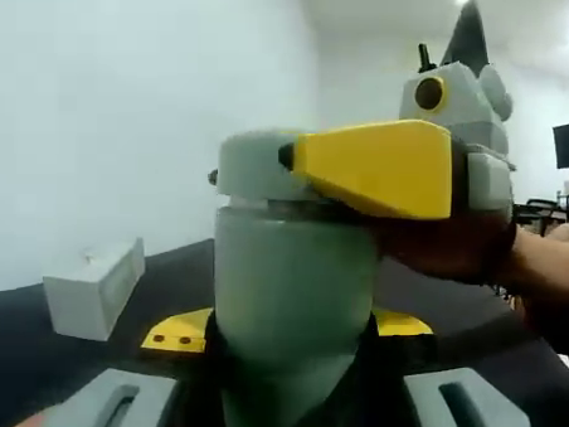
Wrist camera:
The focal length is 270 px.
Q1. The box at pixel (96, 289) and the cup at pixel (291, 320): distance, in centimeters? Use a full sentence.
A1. A straight line from the box at pixel (96, 289) to the cup at pixel (291, 320) would be 21.6 centimeters long.

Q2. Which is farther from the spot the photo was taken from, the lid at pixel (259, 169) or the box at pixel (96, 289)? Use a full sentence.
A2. As for the lid at pixel (259, 169) and the box at pixel (96, 289), the farther away is the box.

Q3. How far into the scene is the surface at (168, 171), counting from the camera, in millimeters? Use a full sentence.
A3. The surface at (168, 171) has a depth from the camera of 604 millimeters.

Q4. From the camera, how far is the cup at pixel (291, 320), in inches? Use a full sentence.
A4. In camera coordinates, the cup at pixel (291, 320) has a depth of 2.8 inches.

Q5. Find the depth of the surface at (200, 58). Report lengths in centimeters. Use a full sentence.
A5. The surface at (200, 58) appears at a camera distance of 67.0 centimeters.

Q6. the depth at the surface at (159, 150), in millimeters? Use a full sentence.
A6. The surface at (159, 150) lies at roughly 567 millimeters from the camera.

